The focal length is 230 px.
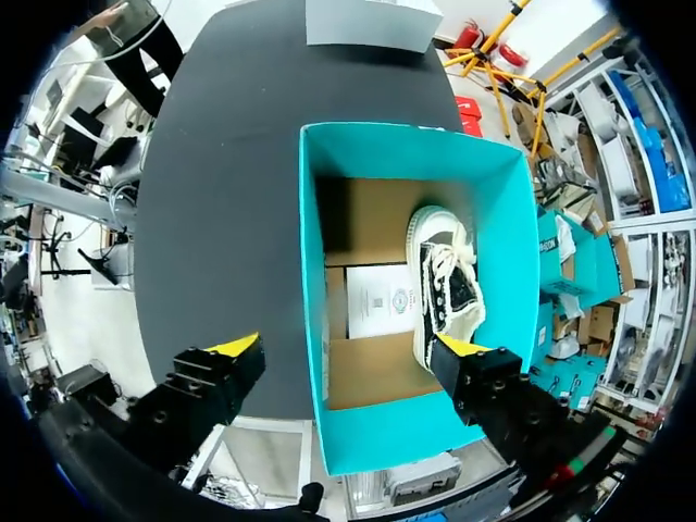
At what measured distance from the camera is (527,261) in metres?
0.235

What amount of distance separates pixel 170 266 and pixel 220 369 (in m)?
0.366

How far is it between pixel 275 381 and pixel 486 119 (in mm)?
1901

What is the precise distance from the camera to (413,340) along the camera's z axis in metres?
0.353

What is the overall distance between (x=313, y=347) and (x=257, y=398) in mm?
249

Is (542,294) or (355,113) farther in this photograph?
(542,294)

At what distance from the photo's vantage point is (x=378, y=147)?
9.62 inches

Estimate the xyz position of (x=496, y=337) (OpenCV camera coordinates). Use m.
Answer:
(0.227, 0.122, 0.288)

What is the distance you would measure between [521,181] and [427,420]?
14.95 inches

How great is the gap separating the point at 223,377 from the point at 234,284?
293 millimetres

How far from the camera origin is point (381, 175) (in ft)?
1.101

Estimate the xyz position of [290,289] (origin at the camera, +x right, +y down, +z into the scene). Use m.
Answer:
(-0.090, 0.047, 0.338)

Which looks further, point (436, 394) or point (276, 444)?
point (276, 444)

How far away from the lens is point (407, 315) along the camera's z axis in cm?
35.8

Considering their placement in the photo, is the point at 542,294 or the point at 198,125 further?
the point at 542,294

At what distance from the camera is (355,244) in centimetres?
34.9

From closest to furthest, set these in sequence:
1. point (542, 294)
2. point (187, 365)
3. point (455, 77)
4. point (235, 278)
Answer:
point (187, 365), point (235, 278), point (542, 294), point (455, 77)

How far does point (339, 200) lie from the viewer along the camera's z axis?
345 millimetres

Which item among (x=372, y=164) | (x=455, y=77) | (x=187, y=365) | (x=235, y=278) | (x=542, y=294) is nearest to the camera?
(x=187, y=365)

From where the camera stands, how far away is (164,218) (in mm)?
313

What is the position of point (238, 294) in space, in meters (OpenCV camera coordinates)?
(-0.175, 0.055, 0.329)

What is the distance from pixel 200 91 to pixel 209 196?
0.276 meters

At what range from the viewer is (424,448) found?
0.723ft
